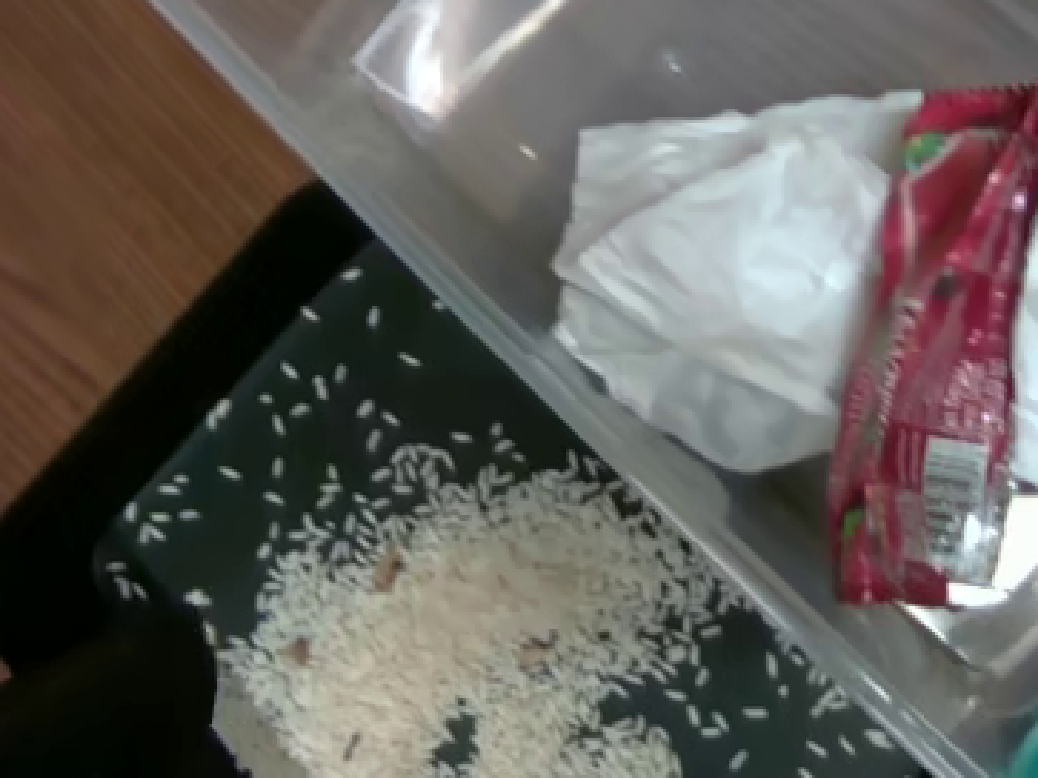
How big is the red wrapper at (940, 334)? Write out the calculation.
Real size ~ 12.6 cm
Edges: (905, 600), (972, 92)
Apparent size = sqrt((972 - 905)**2 + (600 - 92)**2) = 512 px
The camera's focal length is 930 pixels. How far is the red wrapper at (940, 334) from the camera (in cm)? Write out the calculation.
Distance from the camera = focal length * real size / apparent size = 930 * 12.6 / 512 = 22.9 cm
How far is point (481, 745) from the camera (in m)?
0.295
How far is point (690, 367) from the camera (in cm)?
23.7
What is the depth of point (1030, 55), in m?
0.291
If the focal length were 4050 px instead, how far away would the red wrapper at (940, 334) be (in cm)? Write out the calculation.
Distance from the camera = focal length * real size / apparent size = 4050 * 12.6 / 512 = 99.7 cm
